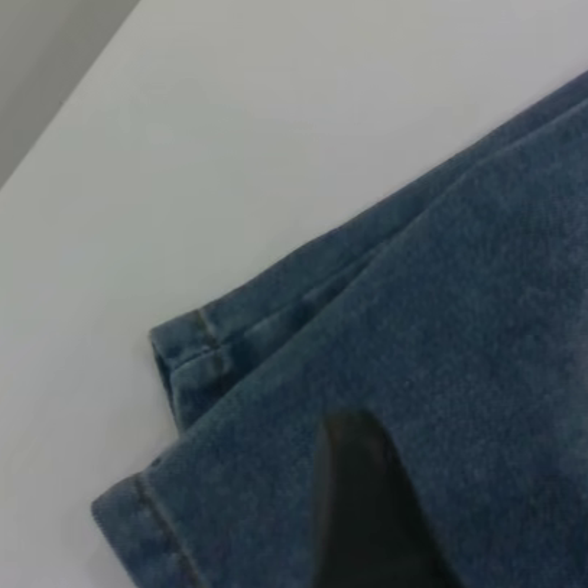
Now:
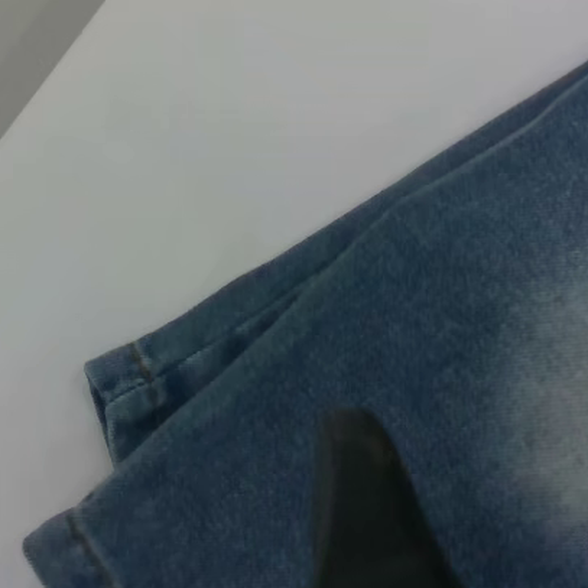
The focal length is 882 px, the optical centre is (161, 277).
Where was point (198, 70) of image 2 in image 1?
[264, 33]
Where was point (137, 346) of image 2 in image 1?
[202, 313]
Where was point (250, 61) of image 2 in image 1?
[318, 23]
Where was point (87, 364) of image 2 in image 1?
[151, 331]
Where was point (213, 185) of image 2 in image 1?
[279, 150]
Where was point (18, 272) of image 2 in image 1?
[81, 239]
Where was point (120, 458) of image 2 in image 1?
[186, 425]
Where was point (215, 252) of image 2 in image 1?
[282, 218]
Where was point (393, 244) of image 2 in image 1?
[470, 208]
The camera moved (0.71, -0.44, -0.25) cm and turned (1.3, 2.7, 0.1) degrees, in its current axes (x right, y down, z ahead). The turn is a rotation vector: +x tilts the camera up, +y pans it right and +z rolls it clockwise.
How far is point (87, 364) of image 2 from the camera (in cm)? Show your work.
Match in image 1: (151, 331)
Lens distortion: small
Without the rotation = (151, 331) rotated by (-1.3, -2.7, -0.1) degrees = (109, 351)
Parallax in x = 109 - 87 = 22 px
Pixels from centre = 109 - 161 = -52 px
Depth = (focal length * move right - pixels from centre * move ahead) / parallax = (882 * 0.71 - (-52) * (-0.25)) / 22 = (626.22 - 13) / 22 = 613.22 / 22 = 27.9 cm
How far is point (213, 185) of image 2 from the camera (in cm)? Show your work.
Match in image 1: (279, 150)
Lens distortion: small
Without the rotation = (279, 150) rotated by (-1.3, -2.7, -0.1) degrees = (236, 171)
Parallax in x = 236 - 213 = 23 px
Pixels from centre = 236 - 161 = 75 px
Depth = (focal length * move right - pixels from centre * move ahead) / parallax = (882 * 0.71 - 75 * (-0.25)) / 23 = (626.22 - (-18.75)) / 23 = 644.97 / 23 = 28.0 cm
